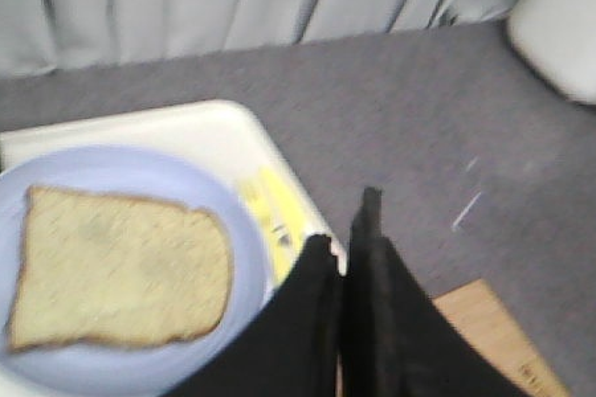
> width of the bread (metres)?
I'd estimate 0.138 m.
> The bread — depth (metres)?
The camera is 0.452 m from the bread.
